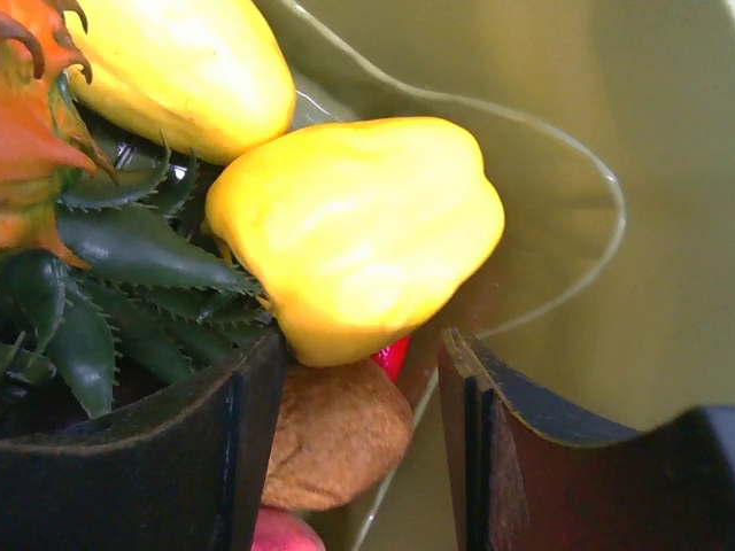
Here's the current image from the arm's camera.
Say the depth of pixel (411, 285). Approximately 5.3 inches
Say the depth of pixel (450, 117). Approximately 6.8 inches
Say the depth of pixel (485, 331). Approximately 7.8 inches
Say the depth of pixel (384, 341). Approximately 5.6 inches
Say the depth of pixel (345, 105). Approximately 7.8 inches
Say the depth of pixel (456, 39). Approximately 5.8 inches
